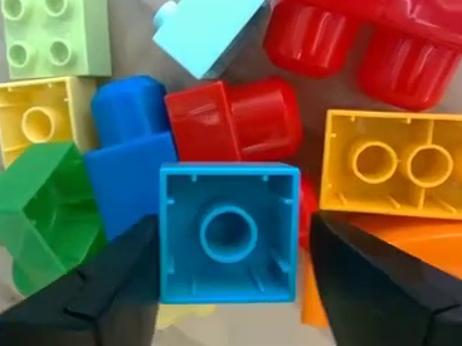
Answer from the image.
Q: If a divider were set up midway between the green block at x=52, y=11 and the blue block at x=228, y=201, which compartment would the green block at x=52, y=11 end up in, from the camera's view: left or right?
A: left
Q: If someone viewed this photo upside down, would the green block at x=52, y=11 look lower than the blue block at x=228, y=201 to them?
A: yes
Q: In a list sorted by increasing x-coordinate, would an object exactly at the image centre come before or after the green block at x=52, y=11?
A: after
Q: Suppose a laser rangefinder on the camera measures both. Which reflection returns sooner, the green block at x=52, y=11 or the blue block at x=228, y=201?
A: the blue block
